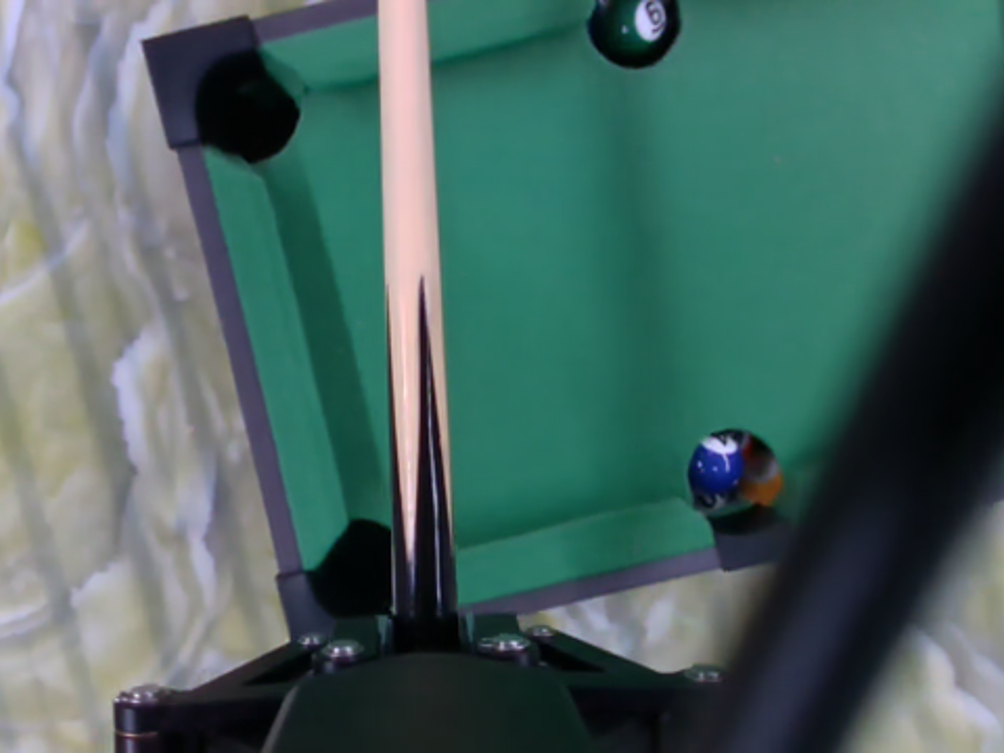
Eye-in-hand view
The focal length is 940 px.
Operator: If a bug swapped left and right in a detector, which object would it wrongly call the left one, the cue or the pool ball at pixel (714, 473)?
Options: the cue | the pool ball
Robot: the pool ball
Operator: Exchanging the pool ball with the cue, does the pool ball travel toward the image's right or left side?
Options: right | left
Robot: left
